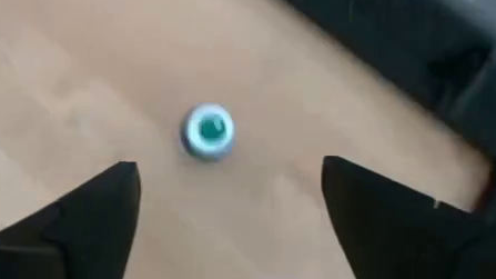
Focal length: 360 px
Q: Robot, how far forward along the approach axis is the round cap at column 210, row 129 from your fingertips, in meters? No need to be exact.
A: 0.18 meters
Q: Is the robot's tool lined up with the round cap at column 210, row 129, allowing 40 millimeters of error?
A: No
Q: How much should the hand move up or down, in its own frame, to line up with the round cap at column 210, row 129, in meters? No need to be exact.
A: Down by 0.07 meters
